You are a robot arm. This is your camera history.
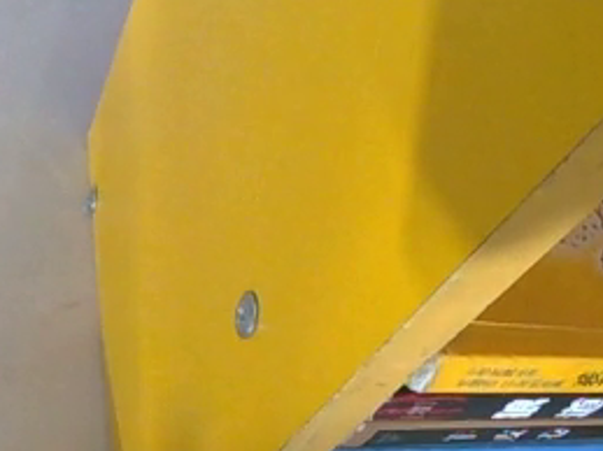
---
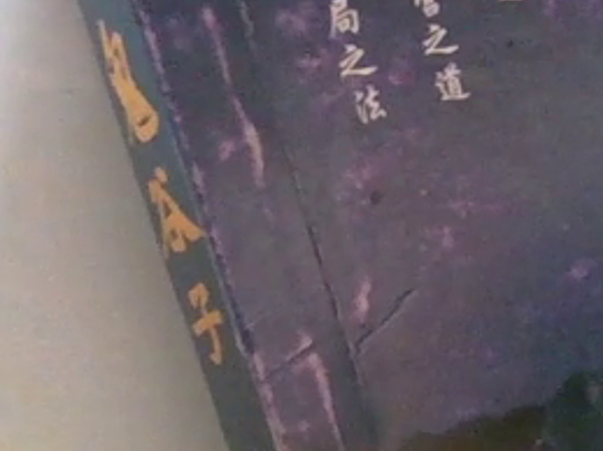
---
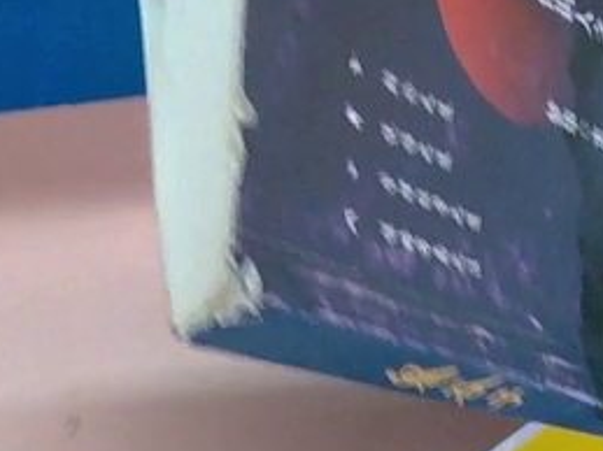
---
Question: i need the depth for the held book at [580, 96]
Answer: About 0.158 m

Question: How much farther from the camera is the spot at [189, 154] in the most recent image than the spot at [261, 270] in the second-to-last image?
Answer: 0.050 m

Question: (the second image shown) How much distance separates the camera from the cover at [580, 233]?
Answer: About 0.081 m

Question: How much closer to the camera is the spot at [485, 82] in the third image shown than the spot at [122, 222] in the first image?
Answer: 0.192 m

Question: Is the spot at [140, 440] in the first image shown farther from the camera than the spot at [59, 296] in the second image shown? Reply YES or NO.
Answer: YES

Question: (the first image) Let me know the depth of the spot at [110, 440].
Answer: About 0.327 m

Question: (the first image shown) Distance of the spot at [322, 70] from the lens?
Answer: About 0.190 m

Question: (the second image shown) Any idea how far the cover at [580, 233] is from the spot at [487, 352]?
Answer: About 0.014 m

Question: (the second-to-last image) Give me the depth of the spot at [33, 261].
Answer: About 0.077 m

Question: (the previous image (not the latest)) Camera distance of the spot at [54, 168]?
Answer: About 0.078 m

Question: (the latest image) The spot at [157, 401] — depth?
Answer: About 0.223 m

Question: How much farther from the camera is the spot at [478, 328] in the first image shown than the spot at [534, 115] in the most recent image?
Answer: 0.028 m

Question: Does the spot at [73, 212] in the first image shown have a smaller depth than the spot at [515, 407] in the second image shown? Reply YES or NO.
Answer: NO

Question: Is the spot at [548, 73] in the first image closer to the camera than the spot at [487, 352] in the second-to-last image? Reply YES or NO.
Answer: NO

